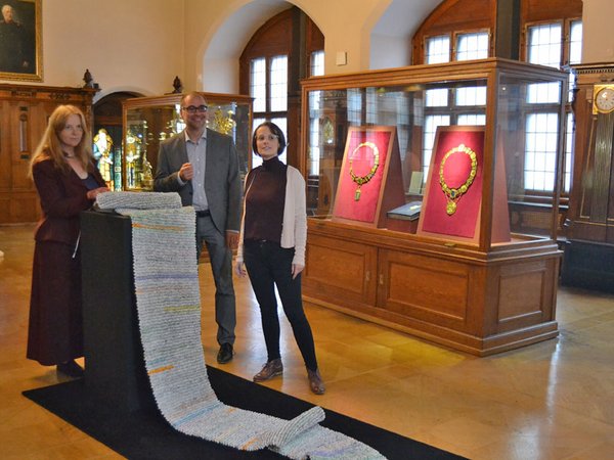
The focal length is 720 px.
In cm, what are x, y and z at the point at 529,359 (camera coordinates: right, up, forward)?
(155, -90, 502)

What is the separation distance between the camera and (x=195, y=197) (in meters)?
4.68

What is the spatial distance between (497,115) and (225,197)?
6.43ft

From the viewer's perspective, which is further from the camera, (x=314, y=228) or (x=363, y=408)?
(x=314, y=228)

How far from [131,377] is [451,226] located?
272cm

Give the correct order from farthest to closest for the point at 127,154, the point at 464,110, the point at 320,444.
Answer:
the point at 127,154, the point at 464,110, the point at 320,444

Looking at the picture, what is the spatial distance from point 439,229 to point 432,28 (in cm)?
553

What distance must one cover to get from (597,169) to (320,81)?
3.20 m

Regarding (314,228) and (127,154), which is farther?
(127,154)

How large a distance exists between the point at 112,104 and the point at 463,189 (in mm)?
10205

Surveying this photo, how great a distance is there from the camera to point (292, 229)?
407 cm

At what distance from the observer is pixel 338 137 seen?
6523 mm

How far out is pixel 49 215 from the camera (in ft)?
13.8

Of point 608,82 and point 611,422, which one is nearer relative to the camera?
point 611,422

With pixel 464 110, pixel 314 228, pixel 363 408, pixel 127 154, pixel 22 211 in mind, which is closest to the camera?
pixel 363 408

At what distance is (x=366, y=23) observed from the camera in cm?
938

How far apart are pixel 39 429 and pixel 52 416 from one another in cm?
18

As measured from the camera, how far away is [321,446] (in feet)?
10.9

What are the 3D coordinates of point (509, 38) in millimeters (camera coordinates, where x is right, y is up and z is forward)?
(2612, 2480, 9344)

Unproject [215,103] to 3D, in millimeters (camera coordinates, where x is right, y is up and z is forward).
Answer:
(-1103, 1523, 8711)

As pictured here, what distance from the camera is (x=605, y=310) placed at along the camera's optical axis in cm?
666

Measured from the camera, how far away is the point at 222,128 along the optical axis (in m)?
8.77

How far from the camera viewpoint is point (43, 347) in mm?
4277
